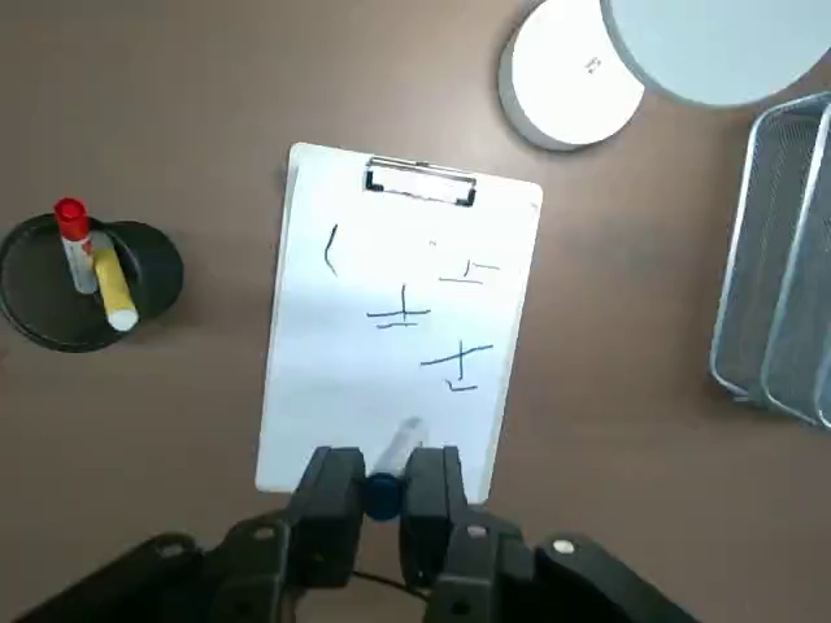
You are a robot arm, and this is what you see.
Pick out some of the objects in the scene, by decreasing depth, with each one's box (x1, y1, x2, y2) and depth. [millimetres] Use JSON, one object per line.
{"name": "white clipboard", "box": [256, 144, 543, 504], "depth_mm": 443}
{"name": "white round lamp base", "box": [499, 0, 644, 151], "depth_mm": 403}
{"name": "metal mesh basket", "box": [710, 92, 831, 426], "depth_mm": 398}
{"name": "black round holder", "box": [0, 214, 183, 353], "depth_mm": 333}
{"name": "yellow cylinder", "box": [91, 231, 139, 332], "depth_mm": 308}
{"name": "red marker", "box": [55, 199, 99, 295], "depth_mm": 283}

